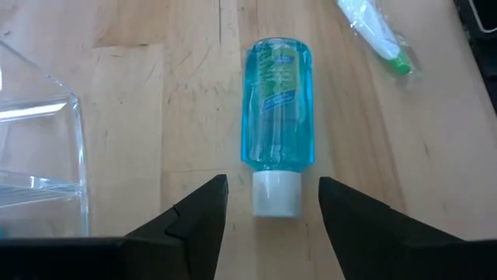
Estimate the white cap's real width, not how big it looks in the image. Report lengths in centimetres. Answer in JSON. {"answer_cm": 2.2}
What's the range from the camera to the blue bottle, in centimetres? Answer in JSON. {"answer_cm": 11.9}
